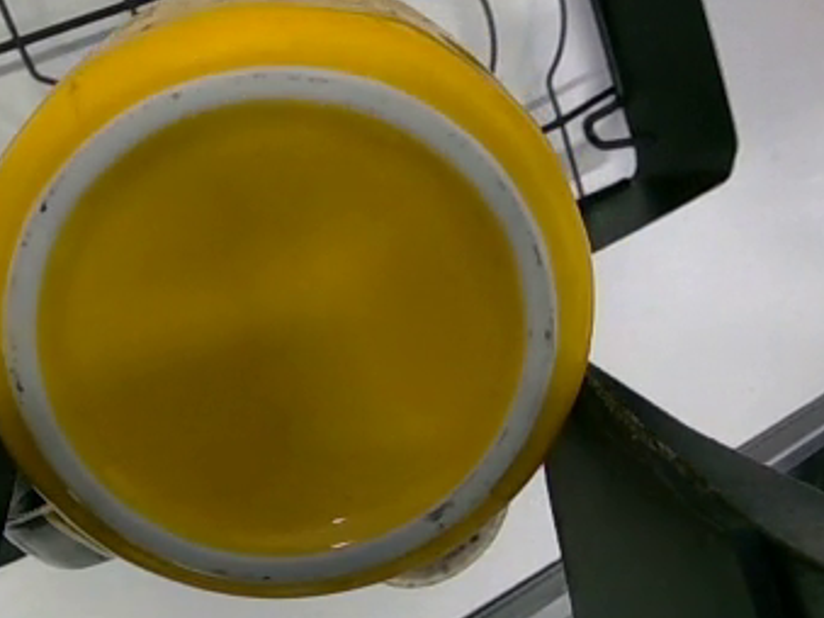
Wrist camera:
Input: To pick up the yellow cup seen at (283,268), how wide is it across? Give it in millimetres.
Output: 78
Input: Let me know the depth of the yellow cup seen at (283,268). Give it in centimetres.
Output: 11.7
